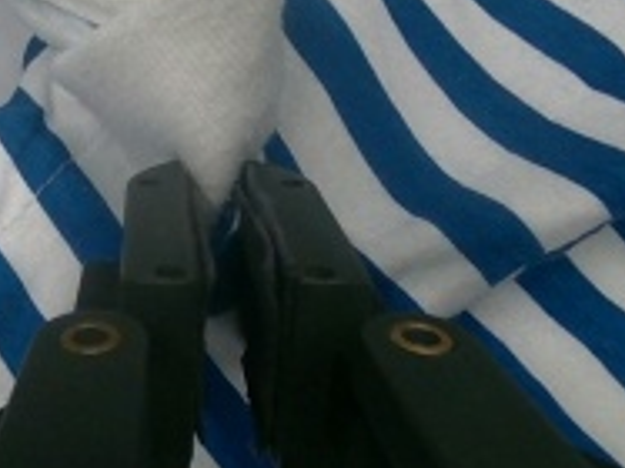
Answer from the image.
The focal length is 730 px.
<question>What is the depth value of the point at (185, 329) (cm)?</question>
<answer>Approx. 7.4 centimeters</answer>
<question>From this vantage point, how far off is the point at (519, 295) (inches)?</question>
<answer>Approx. 5.6 inches</answer>
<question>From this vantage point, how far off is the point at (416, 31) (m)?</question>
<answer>Approx. 0.158 meters</answer>
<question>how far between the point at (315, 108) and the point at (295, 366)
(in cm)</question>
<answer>Approx. 8.3 centimeters</answer>
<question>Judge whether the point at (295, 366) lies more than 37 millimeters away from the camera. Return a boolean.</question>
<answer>True</answer>
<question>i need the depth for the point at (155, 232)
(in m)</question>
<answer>Approx. 0.081 meters</answer>
